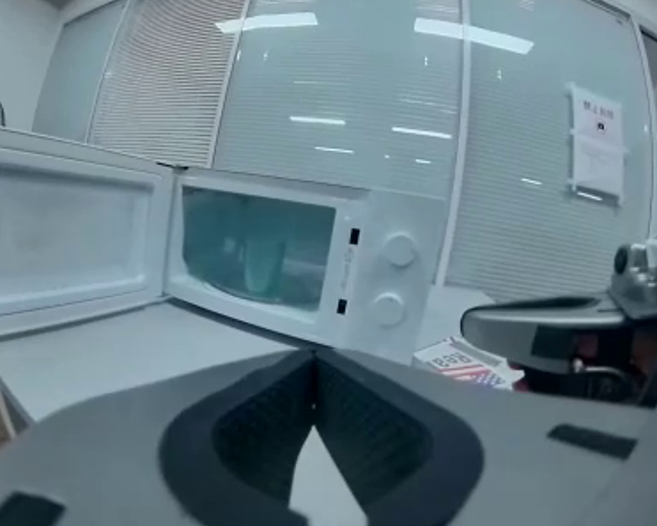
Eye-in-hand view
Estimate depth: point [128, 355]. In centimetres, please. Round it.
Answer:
Point [128, 355] appears at a camera distance of 28 centimetres.
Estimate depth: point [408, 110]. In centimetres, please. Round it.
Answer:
Point [408, 110] appears at a camera distance of 95 centimetres.
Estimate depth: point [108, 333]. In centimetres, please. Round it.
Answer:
Point [108, 333] appears at a camera distance of 31 centimetres.
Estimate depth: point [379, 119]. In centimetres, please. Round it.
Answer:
Point [379, 119] appears at a camera distance of 97 centimetres.
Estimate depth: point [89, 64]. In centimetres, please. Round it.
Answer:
Point [89, 64] appears at a camera distance of 118 centimetres.
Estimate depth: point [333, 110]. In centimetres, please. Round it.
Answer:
Point [333, 110] appears at a camera distance of 99 centimetres.
